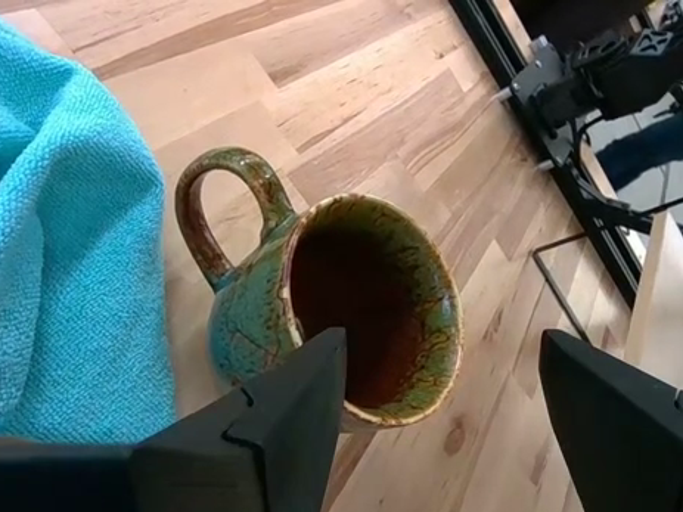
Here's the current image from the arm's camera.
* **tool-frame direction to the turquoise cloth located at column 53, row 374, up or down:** Down
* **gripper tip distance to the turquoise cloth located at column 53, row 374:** 18 centimetres
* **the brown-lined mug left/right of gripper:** Left
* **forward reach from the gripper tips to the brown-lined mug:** 15 centimetres
